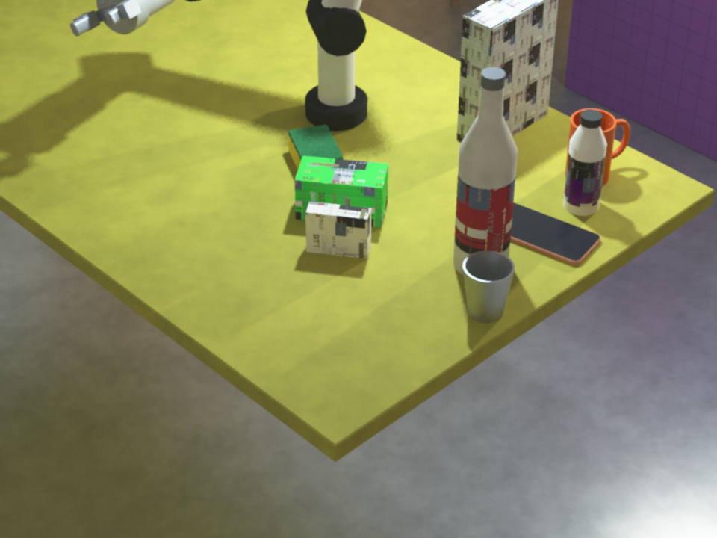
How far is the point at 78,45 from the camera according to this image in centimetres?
257.1

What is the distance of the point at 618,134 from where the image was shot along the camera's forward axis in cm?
366.4

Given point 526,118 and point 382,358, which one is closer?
point 382,358

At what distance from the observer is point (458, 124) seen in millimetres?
2330

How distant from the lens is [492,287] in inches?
77.08

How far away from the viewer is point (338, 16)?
7.381ft

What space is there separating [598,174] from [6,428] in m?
1.30

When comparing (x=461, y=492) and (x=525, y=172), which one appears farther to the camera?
(x=461, y=492)

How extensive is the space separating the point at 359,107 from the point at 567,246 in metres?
0.43

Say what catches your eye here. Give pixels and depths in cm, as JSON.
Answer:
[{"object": "phone", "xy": [552, 235], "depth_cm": 214.4}, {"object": "bottle", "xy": [585, 166], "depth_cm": 214.2}]

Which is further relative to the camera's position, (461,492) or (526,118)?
(461,492)

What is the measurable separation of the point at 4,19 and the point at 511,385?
116.4 centimetres

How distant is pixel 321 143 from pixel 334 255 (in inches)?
8.90

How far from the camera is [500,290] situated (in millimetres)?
1966

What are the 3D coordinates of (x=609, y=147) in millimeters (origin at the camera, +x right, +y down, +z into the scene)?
(362, -175, 2215)

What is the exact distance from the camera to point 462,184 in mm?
2003

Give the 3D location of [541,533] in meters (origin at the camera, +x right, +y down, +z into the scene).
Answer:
(0.319, 0.460, 2.664)

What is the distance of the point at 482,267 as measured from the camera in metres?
2.01
